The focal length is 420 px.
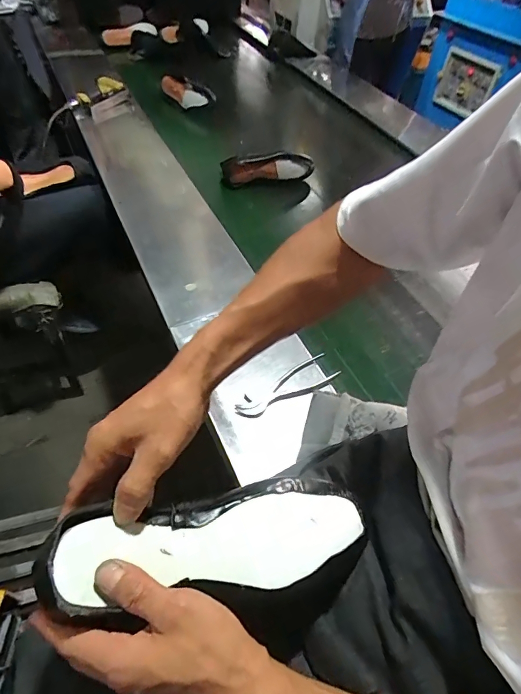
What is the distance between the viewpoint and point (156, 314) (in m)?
1.553

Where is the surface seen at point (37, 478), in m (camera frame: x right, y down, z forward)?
(-0.760, 0.446, 1.419)

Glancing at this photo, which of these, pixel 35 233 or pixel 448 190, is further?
pixel 35 233

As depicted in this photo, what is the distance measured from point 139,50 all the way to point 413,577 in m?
2.299

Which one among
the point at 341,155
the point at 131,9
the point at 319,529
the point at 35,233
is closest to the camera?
the point at 319,529

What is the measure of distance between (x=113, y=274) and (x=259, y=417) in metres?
0.840

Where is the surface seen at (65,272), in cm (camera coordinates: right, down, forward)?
(-57.6, -22.1, 123.1)

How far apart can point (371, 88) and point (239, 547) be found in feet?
8.305

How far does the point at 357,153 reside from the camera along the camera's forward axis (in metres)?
1.847

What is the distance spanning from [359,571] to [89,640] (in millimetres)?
238

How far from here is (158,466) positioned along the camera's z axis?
31.9 cm

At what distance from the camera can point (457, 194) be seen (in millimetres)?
310

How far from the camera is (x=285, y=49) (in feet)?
7.189

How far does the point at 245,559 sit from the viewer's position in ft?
1.146

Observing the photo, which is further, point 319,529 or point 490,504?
point 319,529

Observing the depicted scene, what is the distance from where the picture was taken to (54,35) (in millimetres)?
1952

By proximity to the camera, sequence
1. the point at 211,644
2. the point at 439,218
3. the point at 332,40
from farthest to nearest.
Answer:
the point at 332,40 → the point at 439,218 → the point at 211,644

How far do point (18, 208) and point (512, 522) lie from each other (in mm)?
1196

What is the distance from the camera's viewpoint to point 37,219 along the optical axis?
1.104 metres

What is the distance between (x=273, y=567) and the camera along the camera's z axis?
353mm

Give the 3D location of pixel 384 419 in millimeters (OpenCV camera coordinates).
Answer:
(181, 106, 617)

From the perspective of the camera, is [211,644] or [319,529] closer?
[211,644]

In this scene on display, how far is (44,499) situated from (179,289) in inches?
38.97
